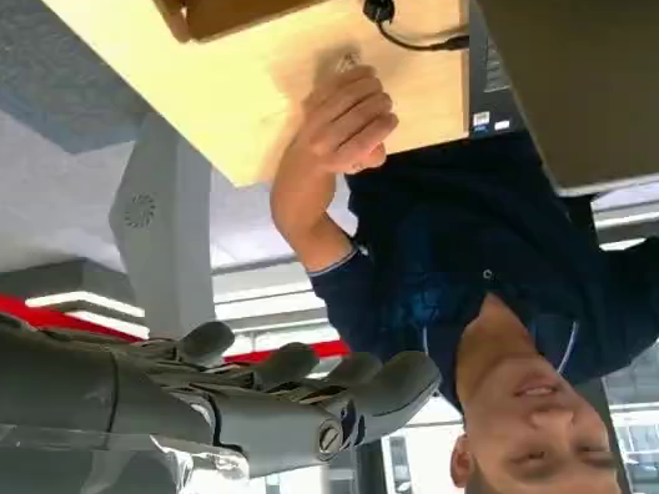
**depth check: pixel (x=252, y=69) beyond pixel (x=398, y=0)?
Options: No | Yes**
Yes

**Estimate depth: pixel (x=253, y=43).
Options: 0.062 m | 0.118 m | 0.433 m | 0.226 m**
0.433 m

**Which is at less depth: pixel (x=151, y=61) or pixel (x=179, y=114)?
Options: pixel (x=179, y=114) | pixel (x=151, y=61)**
pixel (x=151, y=61)

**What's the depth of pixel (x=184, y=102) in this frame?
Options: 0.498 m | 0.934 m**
0.498 m

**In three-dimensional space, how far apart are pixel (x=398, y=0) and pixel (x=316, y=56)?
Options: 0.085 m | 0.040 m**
0.085 m

